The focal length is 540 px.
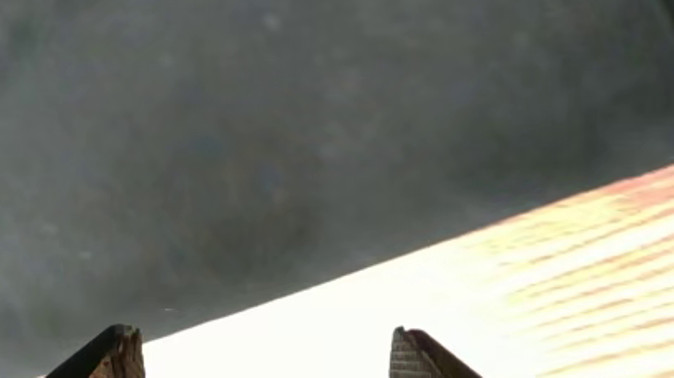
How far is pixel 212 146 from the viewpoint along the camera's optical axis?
0.170 meters

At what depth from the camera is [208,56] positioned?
0.162 metres

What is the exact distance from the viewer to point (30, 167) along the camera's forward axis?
19.5 cm

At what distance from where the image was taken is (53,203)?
0.197 m

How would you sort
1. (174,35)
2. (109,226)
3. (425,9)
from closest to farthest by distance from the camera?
(425,9) → (174,35) → (109,226)

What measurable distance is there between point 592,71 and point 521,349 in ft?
0.256

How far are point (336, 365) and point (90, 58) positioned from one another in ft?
0.436

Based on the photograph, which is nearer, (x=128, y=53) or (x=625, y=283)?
(x=625, y=283)

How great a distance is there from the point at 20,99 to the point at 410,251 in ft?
0.498

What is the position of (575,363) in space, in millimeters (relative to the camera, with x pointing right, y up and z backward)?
(64, -47, -158)

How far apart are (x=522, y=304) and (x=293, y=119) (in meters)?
0.083

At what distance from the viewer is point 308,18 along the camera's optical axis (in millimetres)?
150

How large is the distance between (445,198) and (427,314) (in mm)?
36

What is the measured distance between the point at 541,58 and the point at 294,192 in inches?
3.04

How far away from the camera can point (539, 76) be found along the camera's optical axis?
0.139 meters

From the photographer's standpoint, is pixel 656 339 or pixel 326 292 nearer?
pixel 656 339

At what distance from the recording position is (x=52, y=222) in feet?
0.655

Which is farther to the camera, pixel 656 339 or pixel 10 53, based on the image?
pixel 10 53

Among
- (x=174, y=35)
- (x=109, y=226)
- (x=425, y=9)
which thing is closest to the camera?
(x=425, y=9)

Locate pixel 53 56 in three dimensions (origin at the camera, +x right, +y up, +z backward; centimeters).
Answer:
(-10.1, 4.7, -17.8)

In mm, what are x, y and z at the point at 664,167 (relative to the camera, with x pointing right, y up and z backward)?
(77, 6, -138)

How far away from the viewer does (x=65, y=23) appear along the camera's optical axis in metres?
0.173

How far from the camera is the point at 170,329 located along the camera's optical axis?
7.75 inches
